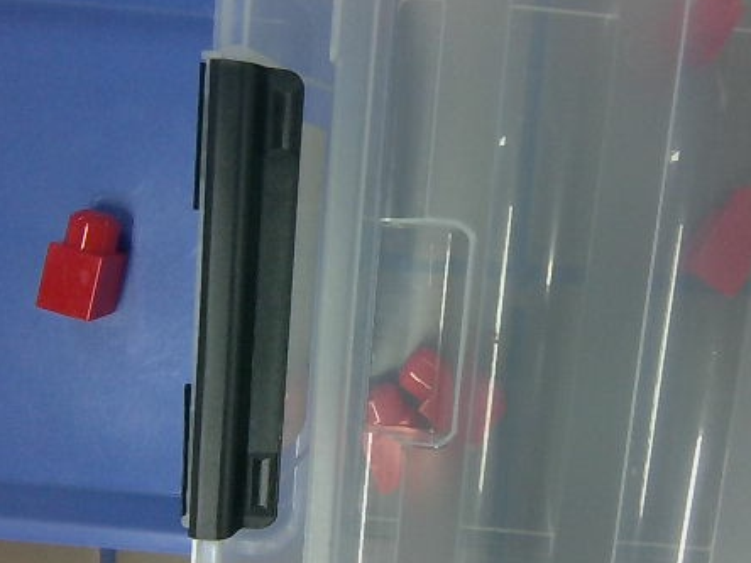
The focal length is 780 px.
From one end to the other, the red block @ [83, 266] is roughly 6.0 cm.
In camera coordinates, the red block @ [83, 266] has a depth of 42.9 cm.
